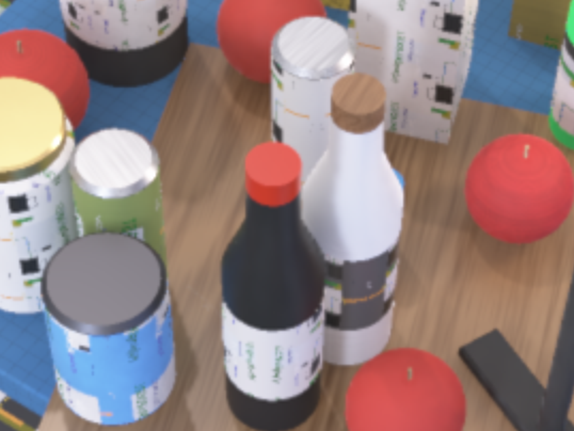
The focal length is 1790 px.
[request] Is pixel (56, 272) further away from the camera than pixel (105, 37)?
A. No B. Yes
[reply] A
[request] Is pixel (521, 274) further away from the camera than pixel (376, 199)?
A. Yes B. No
[reply] A
[request] Let me know the depth of pixel (71, 387).
A. 5163 millimetres B. 1095 millimetres C. 2377 millimetres
[reply] B
[request] How far does pixel (338, 37) lie from the point of view of this shot?
A. 1137 millimetres B. 2267 millimetres C. 4518 millimetres
[reply] A
[request] What's the distance to pixel (389, 318) from the camera position?
A. 1136 millimetres B. 237 millimetres C. 519 millimetres D. 108 millimetres
[reply] A
